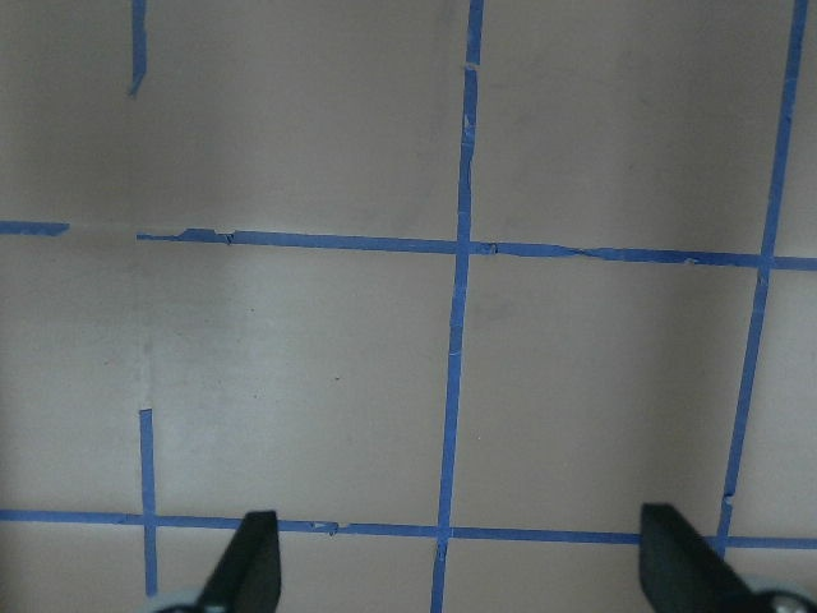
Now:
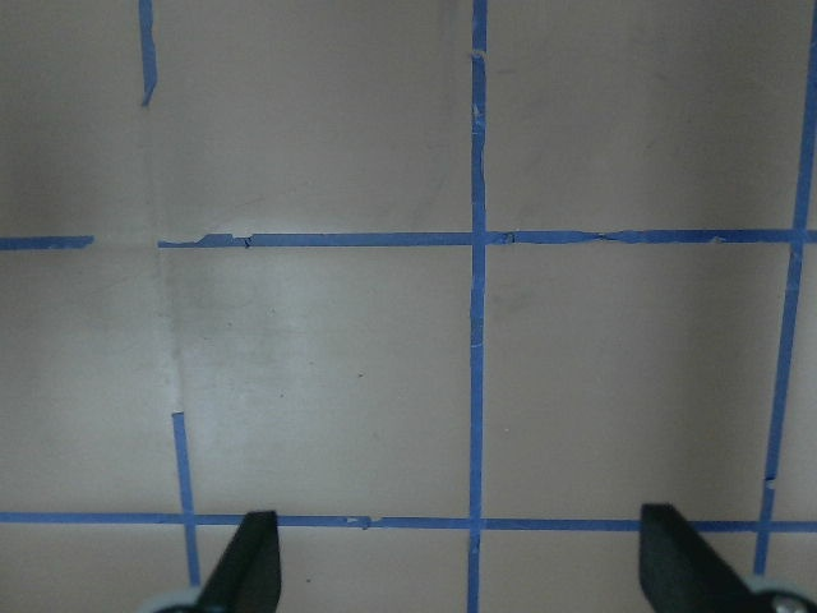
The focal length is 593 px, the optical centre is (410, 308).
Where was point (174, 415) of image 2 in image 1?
[141, 412]
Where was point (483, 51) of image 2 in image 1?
[476, 65]
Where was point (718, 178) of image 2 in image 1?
[693, 202]
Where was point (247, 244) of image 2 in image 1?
[229, 241]
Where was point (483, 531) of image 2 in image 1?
[450, 540]
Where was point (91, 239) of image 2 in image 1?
[66, 227]
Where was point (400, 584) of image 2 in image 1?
[365, 592]
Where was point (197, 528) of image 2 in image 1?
[157, 529]
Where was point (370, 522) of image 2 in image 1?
[338, 528]
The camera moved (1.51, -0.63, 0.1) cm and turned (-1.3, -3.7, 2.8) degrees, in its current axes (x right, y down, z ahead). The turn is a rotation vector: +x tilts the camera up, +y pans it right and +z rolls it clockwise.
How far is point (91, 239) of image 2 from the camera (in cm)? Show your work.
Same point in image 1: (66, 227)
Lens distortion: small
With the camera's turn undone = (66, 227) rotated by (1.3, 3.7, -2.8) degrees = (111, 232)
Disparity in x = 111 - 91 = 20 px
Pixels from centre = 111 - 410 = -299 px
Depth = (focal length × move right - pixels from centre × move ahead) / disparity = (593 × 1.51 - (-299) × 0.1) / 20 = (895.43 - (-29.9)) / 20 = 925.33 / 20 = 46.3 cm
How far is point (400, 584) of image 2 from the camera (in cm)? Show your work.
Same point in image 1: (365, 592)
Lens distortion: small
With the camera's turn undone = (365, 592) rotated by (1.3, 3.7, -2.8) degrees = (417, 576)
Disparity in x = 417 - 400 = 17 px
Pixels from centre = 417 - 410 = 7 px
Depth = (focal length × move right - pixels from centre × move ahead) / disparity = (593 × 1.51 - 7 × 0.1) / 17 = (895.43 - 0.7) / 17 = 894.73 / 17 = 52.6 cm
